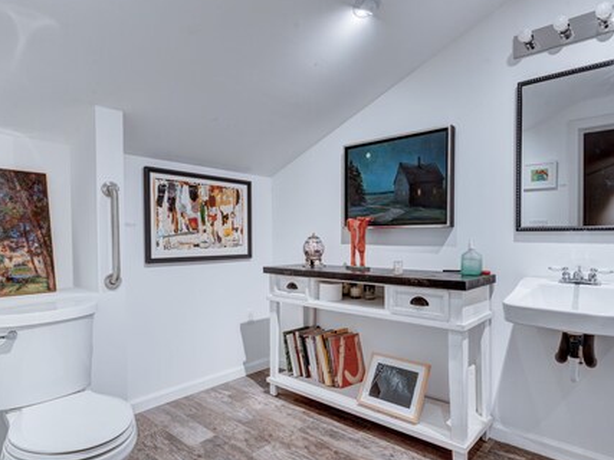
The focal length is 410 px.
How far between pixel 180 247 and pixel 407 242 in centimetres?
148

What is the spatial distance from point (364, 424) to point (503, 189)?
60.3 inches

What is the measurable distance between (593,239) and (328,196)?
64.2 inches

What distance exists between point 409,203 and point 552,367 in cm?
116

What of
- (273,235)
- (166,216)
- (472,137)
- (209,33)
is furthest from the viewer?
(273,235)

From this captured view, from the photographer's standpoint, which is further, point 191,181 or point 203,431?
point 191,181

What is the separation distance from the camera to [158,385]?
263 centimetres

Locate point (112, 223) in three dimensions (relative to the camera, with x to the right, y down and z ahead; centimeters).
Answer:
(-97, -3, 215)

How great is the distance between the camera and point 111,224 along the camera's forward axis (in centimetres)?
216

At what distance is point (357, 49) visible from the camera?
2.15 m

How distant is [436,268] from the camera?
91.9 inches

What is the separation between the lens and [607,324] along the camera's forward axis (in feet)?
4.55

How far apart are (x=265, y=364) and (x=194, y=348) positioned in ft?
2.21

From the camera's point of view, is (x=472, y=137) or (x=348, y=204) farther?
(x=348, y=204)

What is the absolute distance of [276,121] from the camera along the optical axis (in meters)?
2.59

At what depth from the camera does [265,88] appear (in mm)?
2265

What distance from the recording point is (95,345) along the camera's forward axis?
2118 mm

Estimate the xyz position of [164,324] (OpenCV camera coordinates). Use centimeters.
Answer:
(-91, 61, 267)

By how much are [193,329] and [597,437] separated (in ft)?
7.85

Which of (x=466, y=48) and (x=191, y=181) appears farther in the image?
(x=191, y=181)

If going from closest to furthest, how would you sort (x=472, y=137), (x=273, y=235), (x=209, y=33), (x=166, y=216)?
1. (x=209, y=33)
2. (x=472, y=137)
3. (x=166, y=216)
4. (x=273, y=235)

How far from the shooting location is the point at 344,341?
2.55 m

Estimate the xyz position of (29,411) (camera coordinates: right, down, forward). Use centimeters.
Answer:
(-107, 71, 163)
